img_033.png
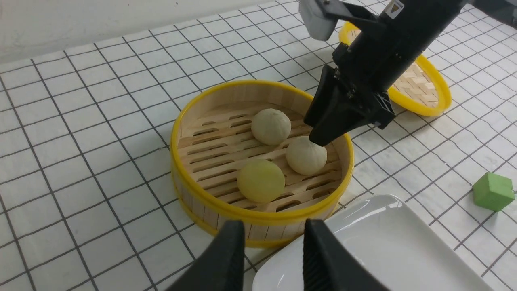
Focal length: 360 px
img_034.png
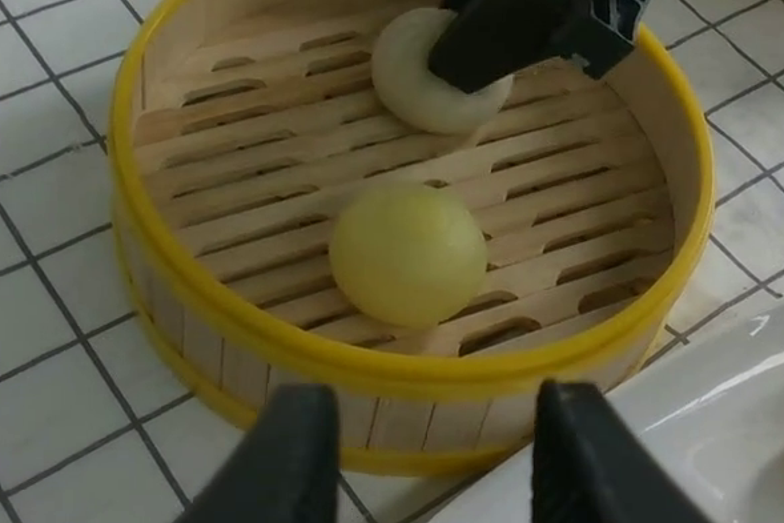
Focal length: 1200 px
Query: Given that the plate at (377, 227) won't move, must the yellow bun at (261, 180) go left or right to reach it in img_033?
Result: right
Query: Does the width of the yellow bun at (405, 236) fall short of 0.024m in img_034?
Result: no
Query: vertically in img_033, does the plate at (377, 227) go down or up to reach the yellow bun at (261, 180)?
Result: up
